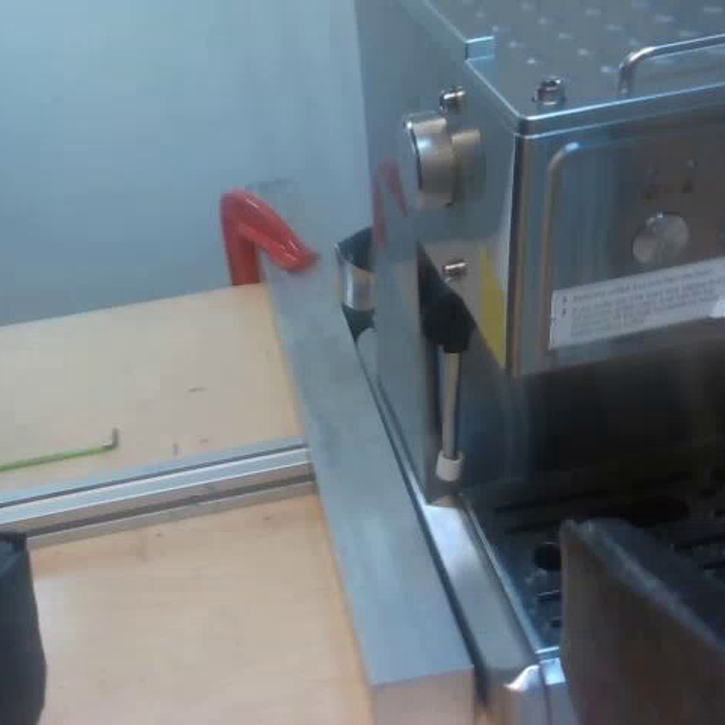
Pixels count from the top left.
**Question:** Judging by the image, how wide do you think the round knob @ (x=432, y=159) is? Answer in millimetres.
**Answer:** Something like 18mm.

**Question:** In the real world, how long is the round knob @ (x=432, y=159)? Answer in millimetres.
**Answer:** 35mm.

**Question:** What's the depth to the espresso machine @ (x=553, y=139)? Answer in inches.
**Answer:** I'd estimate 11.1in.

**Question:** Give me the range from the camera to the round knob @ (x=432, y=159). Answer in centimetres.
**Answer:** The camera is 34.7cm from the round knob @ (x=432, y=159).

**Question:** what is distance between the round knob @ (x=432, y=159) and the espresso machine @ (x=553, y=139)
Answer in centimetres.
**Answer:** Around 7.1cm.

